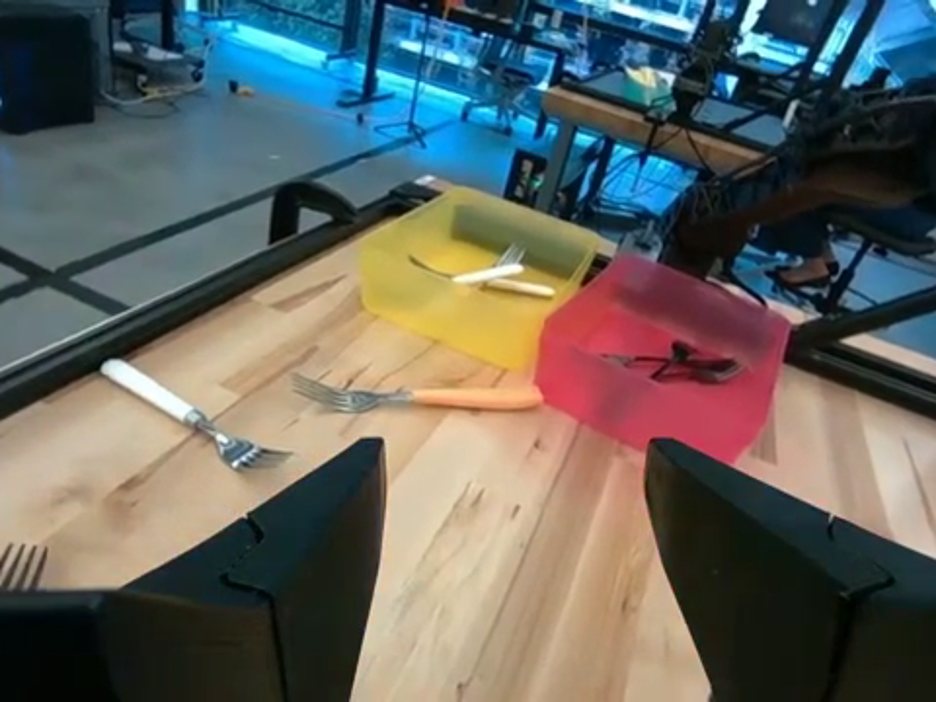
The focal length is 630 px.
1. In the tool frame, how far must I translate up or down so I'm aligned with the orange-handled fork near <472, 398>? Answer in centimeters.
14.8 down
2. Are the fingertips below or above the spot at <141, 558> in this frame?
above
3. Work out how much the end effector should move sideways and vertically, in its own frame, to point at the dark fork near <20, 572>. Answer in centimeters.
22.9 to the left; 15.2 down
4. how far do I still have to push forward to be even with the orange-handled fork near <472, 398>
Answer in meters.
0.365
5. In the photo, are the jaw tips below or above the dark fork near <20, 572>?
above
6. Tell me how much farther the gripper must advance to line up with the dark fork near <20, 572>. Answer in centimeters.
15.8
